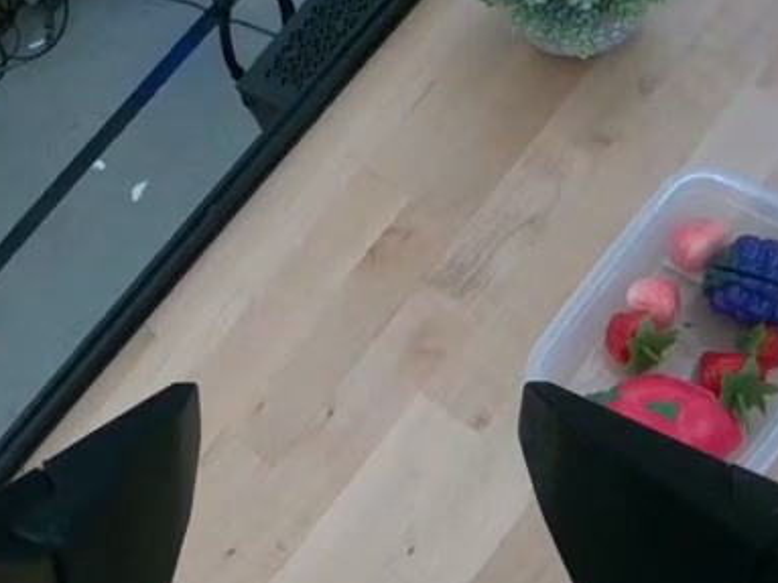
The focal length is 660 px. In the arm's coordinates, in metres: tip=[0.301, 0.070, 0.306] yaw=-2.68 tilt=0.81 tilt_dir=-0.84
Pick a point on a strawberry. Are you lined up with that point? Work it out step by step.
Strawberry: at (636, 344)
Spot straight below the gripper: (470, 544)
Error right in the image ~ 0.104 m
Error up in the image ~ 0.100 m
Image right, in the arm's axes = (cos(yaw), sin(yaw)) = (cos(-2.68), sin(-2.68)) = (-0.895, -0.445)
Image up, in the arm's axes = (-sin(yaw), cos(yaw)) = (0.445, -0.895)
Move = error right * image right + error up * image up = 0.104 * (-0.895, -0.445) + 0.100 * (0.445, -0.895) = (-0.049, -0.136) m
Goal = tip + move = (0.301, 0.070) + (-0.049, -0.136) = (0.252, -0.066) m
Distance to move = sqrt((-0.049)**2 + (-0.136)**2) = 0.145 m
Lined up (within 0.02 m)? 0.145 >= 0.02, so no
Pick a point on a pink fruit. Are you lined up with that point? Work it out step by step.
Pink fruit: at (655, 293)
Spot straight below the gripper: (470, 544)
Error right in the image ~ 0.120 m
Error up in the image ~ 0.132 m
Image right, in the arm's axes = (cos(yaw), sin(yaw)) = (cos(-2.68), sin(-2.68)) = (-0.895, -0.445)
Image up, in the arm's axes = (-sin(yaw), cos(yaw)) = (0.445, -0.895)
Move = error right * image right + error up * image up = 0.120 * (-0.895, -0.445) + 0.132 * (0.445, -0.895) = (-0.049, -0.172) m
Goal = tip + move = (0.301, 0.070) + (-0.049, -0.172) = (0.252, -0.102) m
Distance to move = sqrt((-0.049)**2 + (-0.172)**2) = 0.179 m
Lined up (within 0.02 m)? 0.179 >= 0.02, so no
